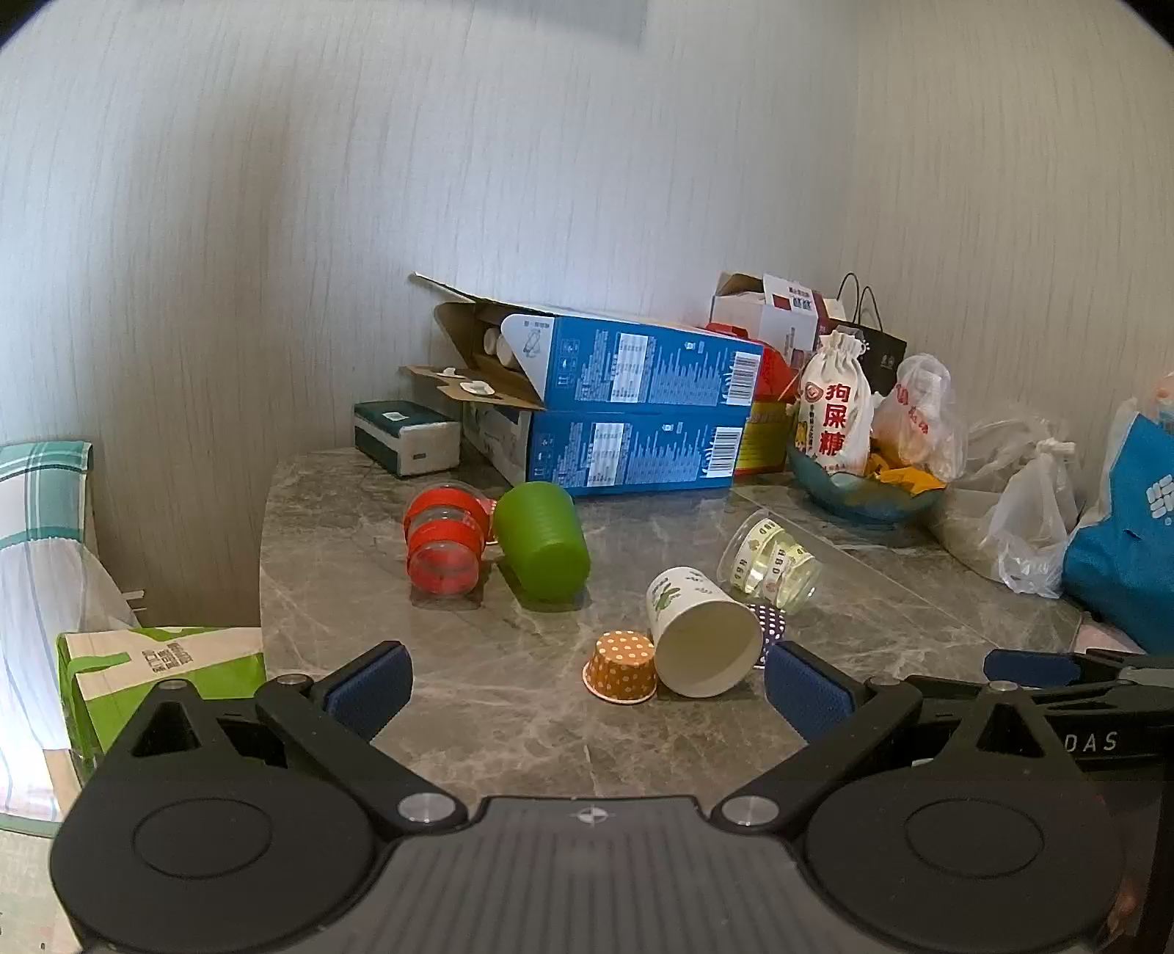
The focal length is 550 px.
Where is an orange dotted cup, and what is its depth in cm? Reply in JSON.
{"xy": [623, 665], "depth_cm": 32.4}
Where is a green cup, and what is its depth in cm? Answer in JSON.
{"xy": [542, 539], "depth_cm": 40.8}
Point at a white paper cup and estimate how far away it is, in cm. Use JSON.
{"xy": [700, 634], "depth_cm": 32.7}
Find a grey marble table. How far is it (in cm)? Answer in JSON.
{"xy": [514, 727], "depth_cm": 30.0}
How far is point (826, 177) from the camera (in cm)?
95.3
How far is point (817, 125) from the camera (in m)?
0.89
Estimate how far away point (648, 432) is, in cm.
64.0
